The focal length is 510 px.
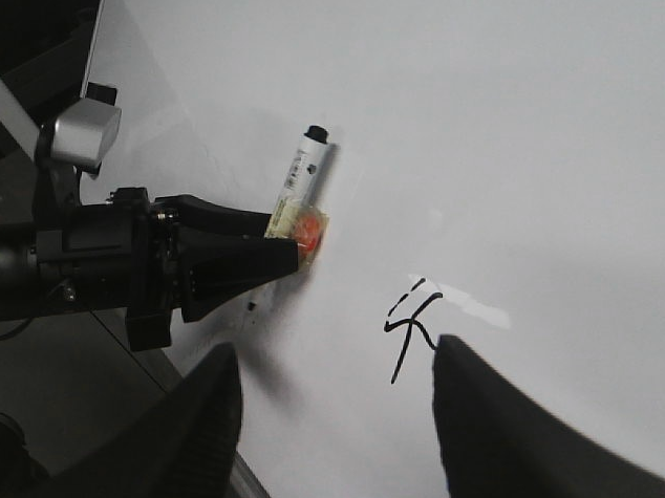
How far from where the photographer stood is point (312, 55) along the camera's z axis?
37.7 centimetres

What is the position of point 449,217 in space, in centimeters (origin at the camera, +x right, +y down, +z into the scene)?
(5.9, -1.6, 26.0)

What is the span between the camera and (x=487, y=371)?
3.80 inches

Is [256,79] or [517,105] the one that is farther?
[256,79]

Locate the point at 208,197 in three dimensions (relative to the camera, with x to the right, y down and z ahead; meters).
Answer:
(-0.115, -0.048, 0.475)

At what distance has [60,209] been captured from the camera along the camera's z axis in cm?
26.9

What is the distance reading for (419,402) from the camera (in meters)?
0.260

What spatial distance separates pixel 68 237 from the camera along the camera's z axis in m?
0.269

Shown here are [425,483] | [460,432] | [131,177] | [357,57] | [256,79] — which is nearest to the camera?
[460,432]

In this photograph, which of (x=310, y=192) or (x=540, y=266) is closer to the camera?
(x=540, y=266)

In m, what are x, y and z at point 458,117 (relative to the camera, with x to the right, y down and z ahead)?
(0.065, -0.068, 0.265)

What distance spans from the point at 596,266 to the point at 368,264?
128 millimetres

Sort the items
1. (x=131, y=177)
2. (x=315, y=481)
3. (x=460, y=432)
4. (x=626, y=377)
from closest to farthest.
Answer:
1. (x=460, y=432)
2. (x=626, y=377)
3. (x=315, y=481)
4. (x=131, y=177)

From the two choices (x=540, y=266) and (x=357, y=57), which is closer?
(x=540, y=266)

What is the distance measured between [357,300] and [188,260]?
0.099 metres

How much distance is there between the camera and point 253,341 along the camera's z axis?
0.385m

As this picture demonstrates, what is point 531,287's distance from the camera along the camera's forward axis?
0.729ft

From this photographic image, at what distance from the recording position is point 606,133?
20.8 cm

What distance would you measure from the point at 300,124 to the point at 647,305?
0.854 feet

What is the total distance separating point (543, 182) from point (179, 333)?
0.366 meters

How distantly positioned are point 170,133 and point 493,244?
431 millimetres

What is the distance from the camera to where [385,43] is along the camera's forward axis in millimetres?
317

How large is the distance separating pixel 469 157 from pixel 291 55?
0.204 m
